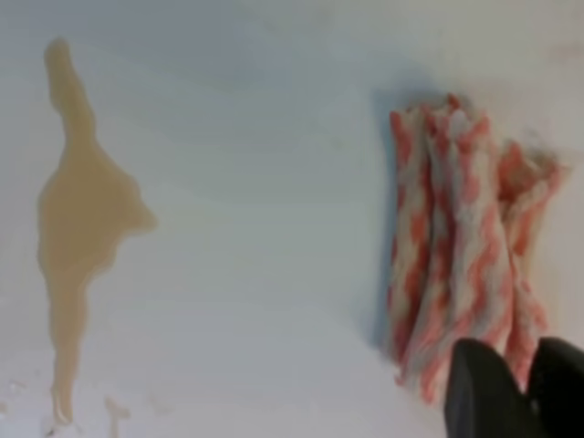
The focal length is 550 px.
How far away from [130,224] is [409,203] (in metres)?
0.15

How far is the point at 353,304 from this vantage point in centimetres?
28.6

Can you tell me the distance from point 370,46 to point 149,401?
220 mm

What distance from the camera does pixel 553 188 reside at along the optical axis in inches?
10.31

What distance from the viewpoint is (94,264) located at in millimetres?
308

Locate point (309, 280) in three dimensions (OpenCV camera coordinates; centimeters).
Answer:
(1.5, 2.4, 29.0)

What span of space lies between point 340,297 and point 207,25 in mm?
158

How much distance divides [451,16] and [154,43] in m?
0.15

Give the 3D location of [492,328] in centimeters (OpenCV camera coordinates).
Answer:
(9.3, 4.1, 24.8)

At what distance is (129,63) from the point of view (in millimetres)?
299

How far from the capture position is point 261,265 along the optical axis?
0.29 metres

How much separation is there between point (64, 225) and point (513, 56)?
252 millimetres

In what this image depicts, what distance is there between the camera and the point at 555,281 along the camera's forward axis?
0.876 feet

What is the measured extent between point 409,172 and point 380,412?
0.12 meters

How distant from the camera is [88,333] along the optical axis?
0.31 m

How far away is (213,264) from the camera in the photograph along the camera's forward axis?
0.29m

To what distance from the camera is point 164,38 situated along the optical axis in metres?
0.29

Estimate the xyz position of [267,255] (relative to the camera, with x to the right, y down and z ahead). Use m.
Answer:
(-0.008, 0.010, 0.292)
